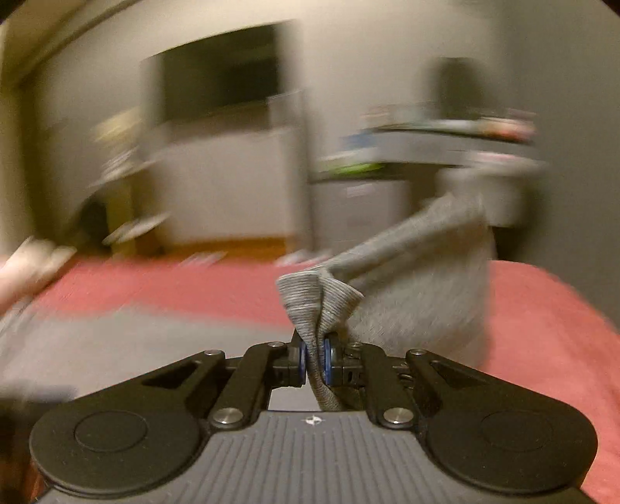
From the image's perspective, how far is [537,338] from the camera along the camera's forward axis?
297 mm

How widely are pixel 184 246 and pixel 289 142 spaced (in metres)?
1.16

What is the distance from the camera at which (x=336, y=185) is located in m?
1.36

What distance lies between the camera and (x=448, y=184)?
1.16 meters

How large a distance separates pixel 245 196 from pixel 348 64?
3.571ft

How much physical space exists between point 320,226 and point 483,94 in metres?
1.36

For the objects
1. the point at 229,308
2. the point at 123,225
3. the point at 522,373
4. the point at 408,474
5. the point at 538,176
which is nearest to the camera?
the point at 408,474

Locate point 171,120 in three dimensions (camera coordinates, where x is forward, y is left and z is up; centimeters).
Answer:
(158.1, 93.1, 92.8)

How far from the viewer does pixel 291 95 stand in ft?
4.42

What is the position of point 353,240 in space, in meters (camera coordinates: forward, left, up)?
(1.463, -0.205, 0.107)

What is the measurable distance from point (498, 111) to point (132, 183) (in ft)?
8.58

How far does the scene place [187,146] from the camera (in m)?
1.75

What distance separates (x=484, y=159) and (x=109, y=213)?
92.41 inches

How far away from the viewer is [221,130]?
170.1 centimetres

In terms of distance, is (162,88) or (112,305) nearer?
(112,305)

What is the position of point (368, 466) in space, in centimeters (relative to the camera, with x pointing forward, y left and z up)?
(4.3, -1.0, -3.8)

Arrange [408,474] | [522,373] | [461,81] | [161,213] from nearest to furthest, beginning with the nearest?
1. [408,474]
2. [522,373]
3. [461,81]
4. [161,213]

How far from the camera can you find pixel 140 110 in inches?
63.27

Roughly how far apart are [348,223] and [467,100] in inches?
44.18

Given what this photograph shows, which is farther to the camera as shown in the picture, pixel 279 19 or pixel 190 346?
pixel 279 19

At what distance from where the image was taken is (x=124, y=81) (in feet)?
4.89

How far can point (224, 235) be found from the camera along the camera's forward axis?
6.565 ft

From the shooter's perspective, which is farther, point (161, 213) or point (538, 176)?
point (161, 213)
